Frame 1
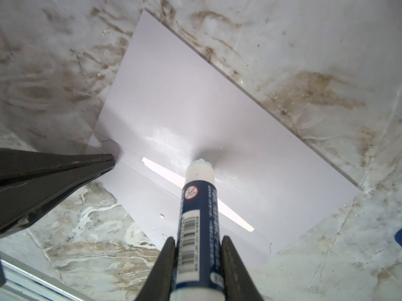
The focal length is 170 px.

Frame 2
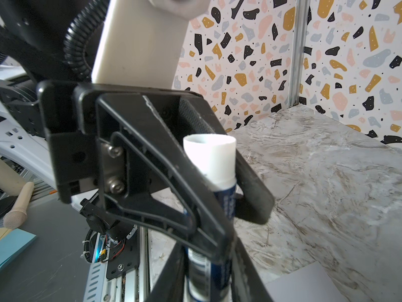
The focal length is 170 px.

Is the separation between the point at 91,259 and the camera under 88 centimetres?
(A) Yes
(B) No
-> (A) Yes
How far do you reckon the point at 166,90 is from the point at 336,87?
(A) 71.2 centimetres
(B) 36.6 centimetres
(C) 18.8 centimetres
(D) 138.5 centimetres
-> (A) 71.2 centimetres
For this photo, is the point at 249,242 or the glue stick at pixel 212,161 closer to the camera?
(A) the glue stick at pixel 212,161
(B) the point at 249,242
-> (A) the glue stick at pixel 212,161
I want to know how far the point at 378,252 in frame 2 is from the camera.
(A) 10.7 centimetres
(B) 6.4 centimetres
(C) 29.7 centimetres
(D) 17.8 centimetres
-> (C) 29.7 centimetres
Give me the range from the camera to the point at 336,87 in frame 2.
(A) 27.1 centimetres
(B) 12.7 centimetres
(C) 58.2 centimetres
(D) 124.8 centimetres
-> (C) 58.2 centimetres
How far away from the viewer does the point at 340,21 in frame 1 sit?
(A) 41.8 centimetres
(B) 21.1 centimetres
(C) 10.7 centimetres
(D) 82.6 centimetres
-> (C) 10.7 centimetres
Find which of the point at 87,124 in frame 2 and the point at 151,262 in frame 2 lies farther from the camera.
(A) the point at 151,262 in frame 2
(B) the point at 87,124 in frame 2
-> (A) the point at 151,262 in frame 2
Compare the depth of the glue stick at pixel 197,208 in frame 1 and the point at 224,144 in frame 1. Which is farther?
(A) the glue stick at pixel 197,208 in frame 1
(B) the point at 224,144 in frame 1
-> (B) the point at 224,144 in frame 1
